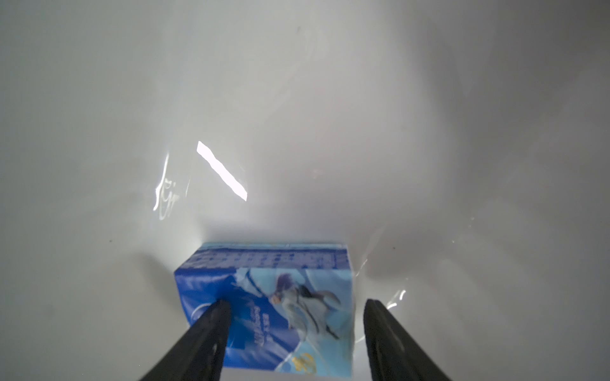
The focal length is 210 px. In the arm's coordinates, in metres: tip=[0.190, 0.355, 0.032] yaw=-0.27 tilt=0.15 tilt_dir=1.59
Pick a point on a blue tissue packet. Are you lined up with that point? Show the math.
Blue tissue packet: pixel (280, 274)
Where the gripper would land: (298, 312)
Error right in the image ≈ -0.008 m
Error up in the image ≈ 0.020 m
Image right, in the arm's axes = (cos(yaw), sin(yaw)) = (cos(-0.27), sin(-0.27)) = (0.964, -0.267)
Image up, in the arm's axes = (-sin(yaw), cos(yaw)) = (0.267, 0.964)
Move = error right × image right + error up × image up = -0.008 × (0.964, -0.267) + 0.020 × (0.267, 0.964) = (-0.002, 0.021) m
New position = tip + move = (0.190, 0.355) + (-0.002, 0.021) = (0.188, 0.376) m
Distance to move = √((-0.002)² + 0.021²) = 0.021 m
Lined up (within 0.02 m)? 0.021 ≥ 0.02, so no
